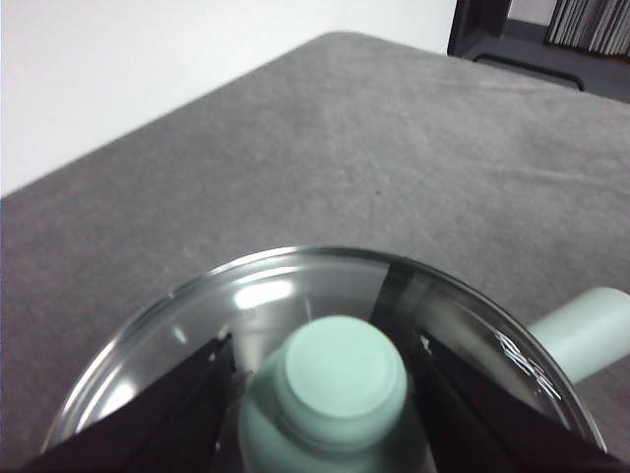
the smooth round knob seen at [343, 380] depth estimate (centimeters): 10
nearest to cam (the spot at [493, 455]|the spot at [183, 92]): spot at [493, 455]
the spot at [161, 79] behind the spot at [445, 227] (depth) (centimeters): 11
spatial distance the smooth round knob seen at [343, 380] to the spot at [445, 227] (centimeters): 34
